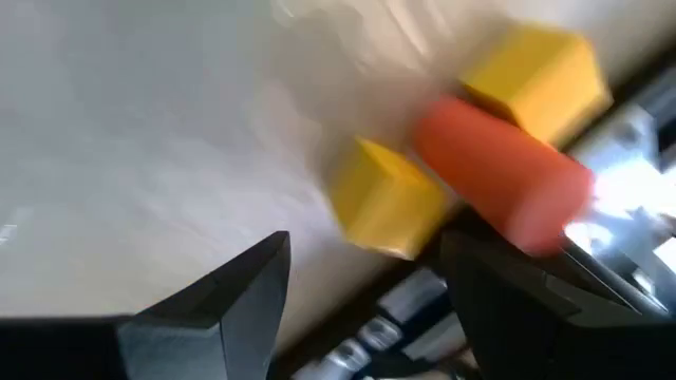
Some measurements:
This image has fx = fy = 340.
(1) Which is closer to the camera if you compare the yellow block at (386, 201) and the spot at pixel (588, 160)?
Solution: I'd say the yellow block at (386, 201).
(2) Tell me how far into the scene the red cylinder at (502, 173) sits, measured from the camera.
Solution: I'd say 10.8 centimetres.
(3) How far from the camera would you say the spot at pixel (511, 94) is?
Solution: Estimated at 11.7 centimetres.
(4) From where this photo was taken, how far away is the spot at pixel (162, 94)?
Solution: The spot at pixel (162, 94) sits about 11.1 centimetres away.
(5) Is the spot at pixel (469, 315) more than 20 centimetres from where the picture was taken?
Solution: Nope.
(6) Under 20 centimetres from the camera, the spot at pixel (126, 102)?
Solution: Yep.
